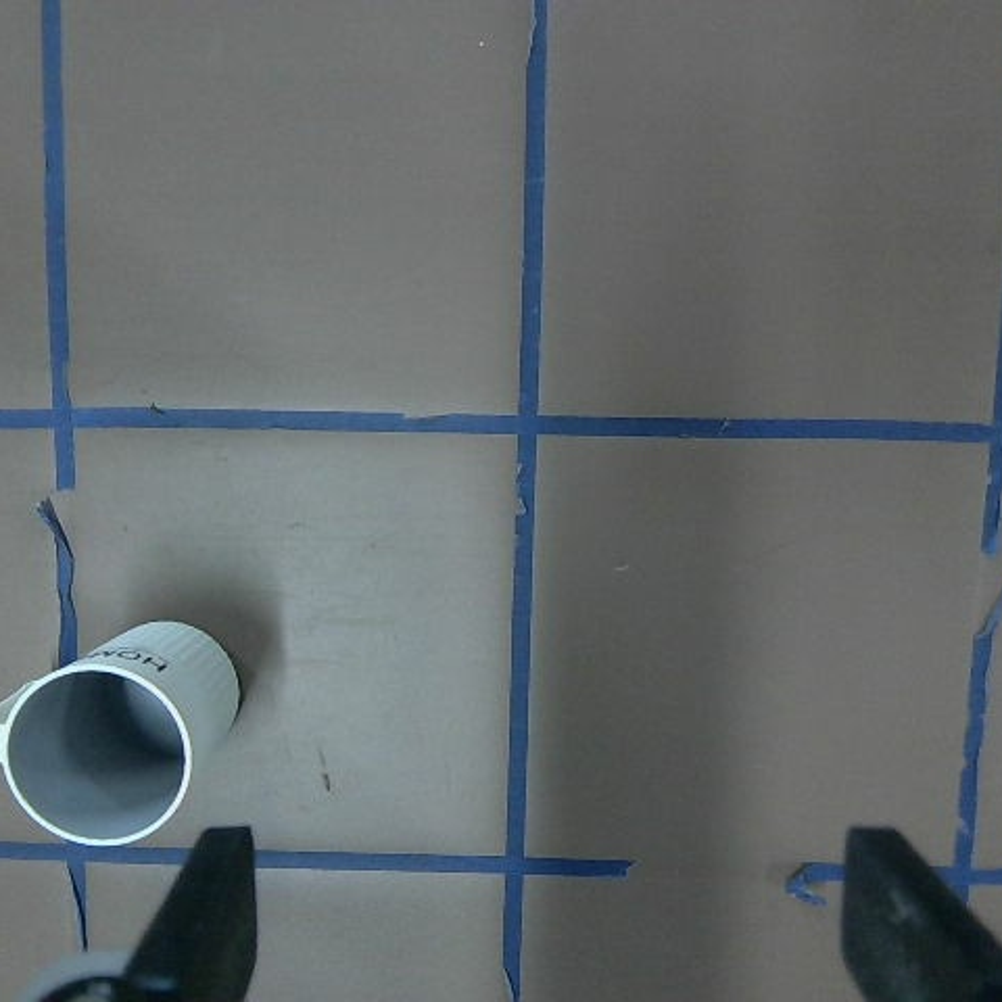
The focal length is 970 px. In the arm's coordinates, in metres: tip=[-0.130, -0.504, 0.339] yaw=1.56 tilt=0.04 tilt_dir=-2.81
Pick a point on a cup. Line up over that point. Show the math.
Cup: pixel (97, 742)
Where the gripper would land: (505, 564)
Gap right in the image ≈ -0.211 m
Gap up in the image ≈ -0.086 m
Image right, in the arm's axes = (cos(yaw), sin(yaw)) = (cos(1.56), sin(1.56)) = (0.011, 1.000)
Image up, in the arm's axes = (-sin(yaw), cos(yaw)) = (-1.000, 0.011)
Move = gap right × image right + gap up × image up = -0.211 × (0.011, 1.000) + (-0.086) × (-1.000, 0.011) = (0.084, -0.212) m
Goal = tip + move = (-0.130, -0.504) + (0.084, -0.212) = (-0.046, -0.716) m
Length of the move = √(0.084² + (-0.212)²) = 0.228 m
Already lined up (within 0.02 m)? 0.228 ≥ 0.02, so no
